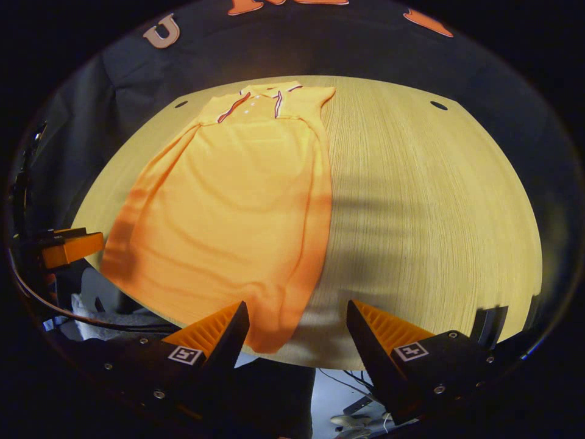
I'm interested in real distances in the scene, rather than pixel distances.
distance from pixel (366, 265) to pixel (409, 310) is roughly 6.8 cm
The straight-line distance between pixel (373, 120) and pixel (414, 222) is 22.5 cm.
The depth gap between pixel (208, 288) and the farther pixel (273, 202) is 3.9 cm.
From where the picture was taken, pixel (414, 222) is about 18.0 cm away.
As the crow flies, pixel (273, 202) to pixel (208, 288) is 12.3 cm.
Pixel (366, 265) sits 16.7 cm from the camera.
Measured from the camera, pixel (147, 254) is 19.7 cm away.
Seen from the camera, of pixel (373, 120) and pixel (409, 310) the further one is pixel (373, 120).
